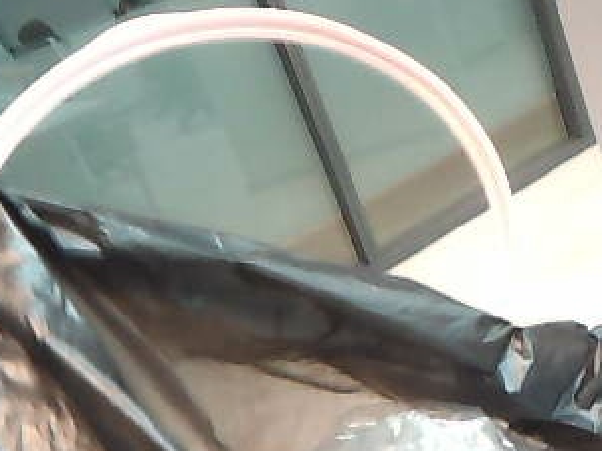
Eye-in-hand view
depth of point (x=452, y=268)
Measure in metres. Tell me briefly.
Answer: About 2.99 m from the camera.
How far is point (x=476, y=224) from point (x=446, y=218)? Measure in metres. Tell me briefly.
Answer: Best guess: 0.11 m.
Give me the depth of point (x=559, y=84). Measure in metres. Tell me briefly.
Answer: Approximately 3.47 m.
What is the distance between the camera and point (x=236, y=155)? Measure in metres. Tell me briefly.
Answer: Around 3.01 m.
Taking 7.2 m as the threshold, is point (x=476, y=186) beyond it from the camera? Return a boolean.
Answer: False
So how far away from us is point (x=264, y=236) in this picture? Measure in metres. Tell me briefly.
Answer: Roughly 3.10 m from the viewpoint.
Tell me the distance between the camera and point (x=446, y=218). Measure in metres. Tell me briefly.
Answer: The camera is 3.31 m from point (x=446, y=218).
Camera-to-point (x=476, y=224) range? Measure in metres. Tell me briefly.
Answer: That's 3.27 m.
